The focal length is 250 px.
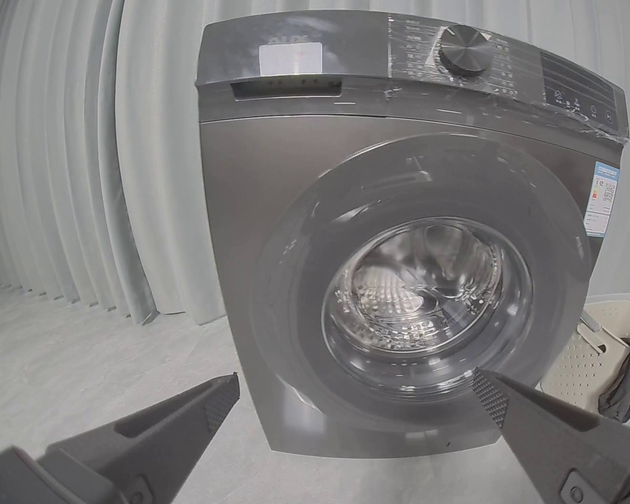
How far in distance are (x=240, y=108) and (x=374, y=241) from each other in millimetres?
214

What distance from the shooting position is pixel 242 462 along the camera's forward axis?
508mm

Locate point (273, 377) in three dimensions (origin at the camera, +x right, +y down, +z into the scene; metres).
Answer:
(-0.075, 0.213, 0.401)

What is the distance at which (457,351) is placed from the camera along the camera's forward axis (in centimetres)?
39.0

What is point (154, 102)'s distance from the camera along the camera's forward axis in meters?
0.75

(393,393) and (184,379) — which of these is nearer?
(393,393)

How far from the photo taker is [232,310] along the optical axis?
0.36 metres

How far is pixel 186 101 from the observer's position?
74.5 cm

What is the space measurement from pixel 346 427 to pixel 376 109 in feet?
1.79

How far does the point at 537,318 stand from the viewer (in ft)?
0.88

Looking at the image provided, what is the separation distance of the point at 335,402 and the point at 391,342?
16.7 cm

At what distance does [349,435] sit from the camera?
1.483ft

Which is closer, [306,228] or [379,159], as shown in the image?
[379,159]

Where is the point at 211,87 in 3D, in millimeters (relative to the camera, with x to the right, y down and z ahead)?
(-119, -179, 239)

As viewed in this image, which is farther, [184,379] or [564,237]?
[184,379]

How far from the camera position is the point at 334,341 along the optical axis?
0.37 m

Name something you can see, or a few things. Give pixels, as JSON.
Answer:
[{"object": "machine door", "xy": [424, 297]}]

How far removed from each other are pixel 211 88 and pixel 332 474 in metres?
0.76
